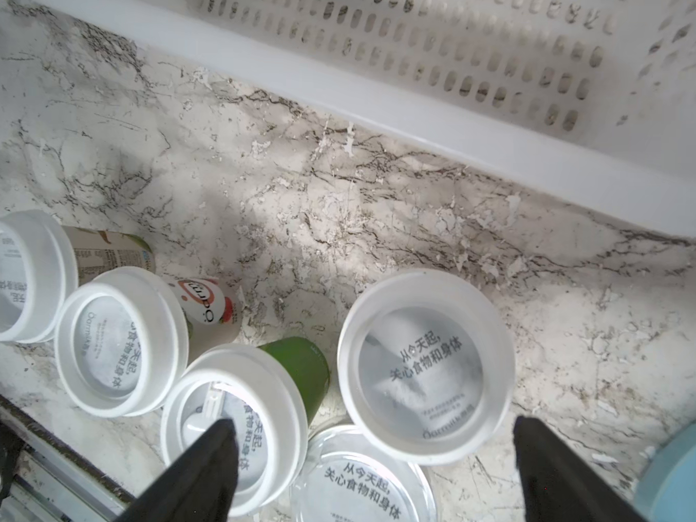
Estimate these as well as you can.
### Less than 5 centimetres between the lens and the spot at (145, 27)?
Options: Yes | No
No

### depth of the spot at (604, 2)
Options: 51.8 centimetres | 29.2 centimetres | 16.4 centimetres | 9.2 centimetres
16.4 centimetres

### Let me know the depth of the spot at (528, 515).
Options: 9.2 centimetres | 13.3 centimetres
9.2 centimetres

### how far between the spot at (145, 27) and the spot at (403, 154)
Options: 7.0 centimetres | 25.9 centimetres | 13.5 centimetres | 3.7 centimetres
13.5 centimetres

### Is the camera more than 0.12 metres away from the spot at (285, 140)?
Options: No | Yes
Yes

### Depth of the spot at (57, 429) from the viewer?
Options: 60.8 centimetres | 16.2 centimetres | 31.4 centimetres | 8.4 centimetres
31.4 centimetres

